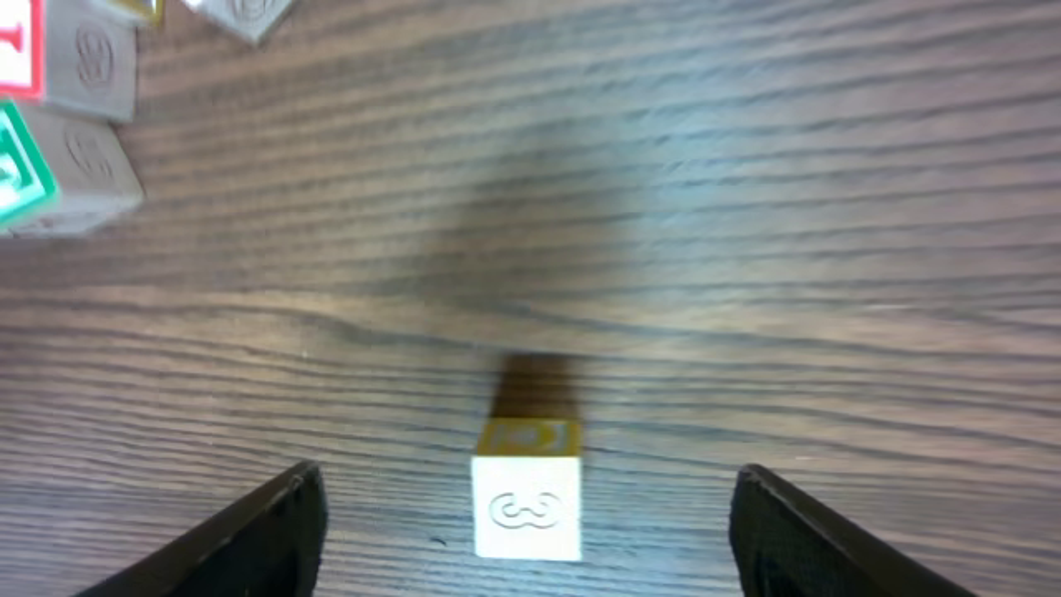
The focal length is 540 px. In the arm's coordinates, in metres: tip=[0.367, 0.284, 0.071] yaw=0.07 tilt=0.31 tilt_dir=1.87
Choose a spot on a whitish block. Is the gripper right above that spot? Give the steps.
Whitish block: at (528, 453)
Going straight down, the gripper lands at: (544, 376)
Error right in the picture ~ -0.003 m
Error up in the picture ~ -0.014 m
Picture right, in the arm's axes = (cos(yaw), sin(yaw)) = (cos(0.07), sin(0.07)) = (0.998, 0.070)
Picture up, in the arm's axes = (-sin(yaw), cos(yaw)) = (-0.070, 0.998)
Move = error right * picture right + error up * picture up = -0.003 * (0.998, 0.070) + (-0.014) * (-0.070, 0.998) = (-0.002, -0.014) m
Goal = tip + move = (0.367, 0.284) + (-0.002, -0.014) = (0.365, 0.270) m
Length of the move = sqrt((-0.002)**2 + (-0.014)**2) = 0.014 m
Lined up (within 0.02 m)? 0.014 < 0.02, so yes
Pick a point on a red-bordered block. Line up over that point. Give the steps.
Red-bordered block: at (27, 58)
Going straight down, the gripper lands at: (544, 376)
Error right in the picture ~ -0.138 m
Error up in the picture ~ 0.092 m
Picture right, in the arm's axes = (cos(yaw), sin(yaw)) = (cos(0.07), sin(0.07)) = (0.998, 0.070)
Picture up, in the arm's axes = (-sin(yaw), cos(yaw)) = (-0.070, 0.998)
Move = error right * picture right + error up * picture up = -0.138 * (0.998, 0.070) + 0.092 * (-0.070, 0.998) = (-0.144, 0.082) m
Goal = tip + move = (0.367, 0.284) + (-0.144, 0.082) = (0.223, 0.366) m
Length of the move = sqrt((-0.144)**2 + 0.082**2) = 0.166 m
Lined up already (within 0.02 m)? 0.166 >= 0.02, so no
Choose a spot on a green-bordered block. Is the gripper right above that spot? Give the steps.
Green-bordered block: at (72, 188)
Going straight down, the gripper lands at: (544, 376)
Error right in the picture ~ -0.134 m
Error up in the picture ~ 0.058 m
Picture right, in the arm's axes = (cos(yaw), sin(yaw)) = (cos(0.07), sin(0.07)) = (0.998, 0.070)
Picture up, in the arm's axes = (-sin(yaw), cos(yaw)) = (-0.070, 0.998)
Move = error right * picture right + error up * picture up = -0.134 * (0.998, 0.070) + 0.058 * (-0.070, 0.998) = (-0.138, 0.049) m
Goal = tip + move = (0.367, 0.284) + (-0.138, 0.049) = (0.229, 0.333) m
Length of the move = sqrt((-0.138)**2 + 0.049**2) = 0.146 m
Lined up (within 0.02 m)? 0.146 >= 0.02, so no
